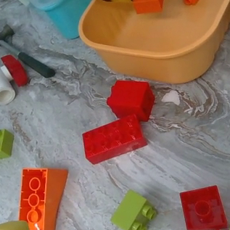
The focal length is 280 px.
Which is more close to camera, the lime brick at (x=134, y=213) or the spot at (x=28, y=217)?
the lime brick at (x=134, y=213)
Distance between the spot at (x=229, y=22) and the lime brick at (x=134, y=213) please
234mm
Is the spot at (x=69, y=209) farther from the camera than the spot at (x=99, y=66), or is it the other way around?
the spot at (x=99, y=66)
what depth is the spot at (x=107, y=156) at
300mm
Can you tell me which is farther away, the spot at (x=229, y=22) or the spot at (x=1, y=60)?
the spot at (x=1, y=60)
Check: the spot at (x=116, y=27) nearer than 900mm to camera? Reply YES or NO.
YES
